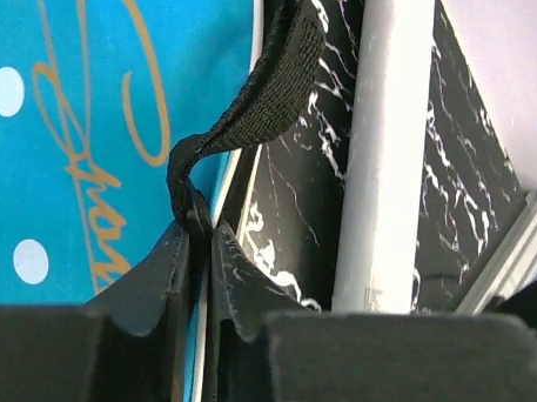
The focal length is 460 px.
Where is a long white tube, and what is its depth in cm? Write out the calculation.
Position in the image: (387, 141)
Edge pixels: (352, 130), (423, 137)
Apparent size = √((423 - 352)² + (137 - 130)²) = 71 px
Real size ≈ 6.3 cm
Depth = focal length · real size / apparent size = 460 · 6.3 / 71 = 40.8 cm
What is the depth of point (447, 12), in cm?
56.5
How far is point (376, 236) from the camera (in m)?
0.393
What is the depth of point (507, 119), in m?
0.630
